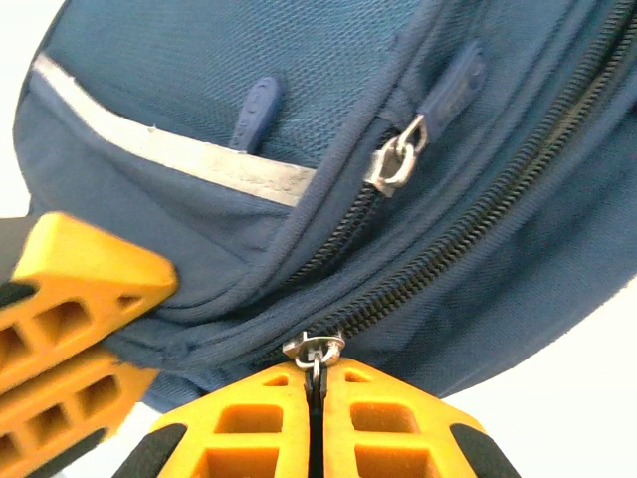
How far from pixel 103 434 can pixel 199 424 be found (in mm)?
51

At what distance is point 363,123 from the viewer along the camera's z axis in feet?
0.262

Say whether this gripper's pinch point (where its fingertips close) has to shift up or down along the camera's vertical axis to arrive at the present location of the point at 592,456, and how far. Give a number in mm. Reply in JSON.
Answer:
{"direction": "down", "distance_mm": 56}

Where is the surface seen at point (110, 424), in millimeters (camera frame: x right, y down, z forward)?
(-52, 46, 96)

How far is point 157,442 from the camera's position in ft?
0.191

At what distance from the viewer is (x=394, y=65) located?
3.14 inches

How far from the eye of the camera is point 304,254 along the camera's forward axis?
0.089 m

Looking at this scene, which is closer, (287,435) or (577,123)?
(287,435)

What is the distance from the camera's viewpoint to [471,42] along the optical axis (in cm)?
8.4

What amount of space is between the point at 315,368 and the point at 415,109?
59 millimetres

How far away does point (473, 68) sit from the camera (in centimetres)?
8.3

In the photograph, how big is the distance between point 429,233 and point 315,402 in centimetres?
4.4

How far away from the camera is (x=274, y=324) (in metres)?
0.088

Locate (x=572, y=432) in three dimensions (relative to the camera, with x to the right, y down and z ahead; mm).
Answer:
(109, 84, 165)

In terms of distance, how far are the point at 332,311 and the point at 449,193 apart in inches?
1.46

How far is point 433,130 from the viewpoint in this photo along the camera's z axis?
0.084 m

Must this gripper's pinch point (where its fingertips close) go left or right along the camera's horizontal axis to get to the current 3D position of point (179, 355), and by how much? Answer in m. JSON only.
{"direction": "left", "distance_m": 0.035}

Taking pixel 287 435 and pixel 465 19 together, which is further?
pixel 465 19

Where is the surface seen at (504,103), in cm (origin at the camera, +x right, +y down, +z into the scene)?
(4.1, -3.0, 8.5)

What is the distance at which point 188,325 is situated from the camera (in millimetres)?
101

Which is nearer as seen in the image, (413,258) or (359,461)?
(359,461)

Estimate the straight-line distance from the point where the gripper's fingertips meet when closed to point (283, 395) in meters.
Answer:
0.023

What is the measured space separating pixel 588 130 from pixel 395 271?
55 millimetres

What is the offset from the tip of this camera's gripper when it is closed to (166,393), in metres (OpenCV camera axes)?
(-0.043, 0.007, 0.012)
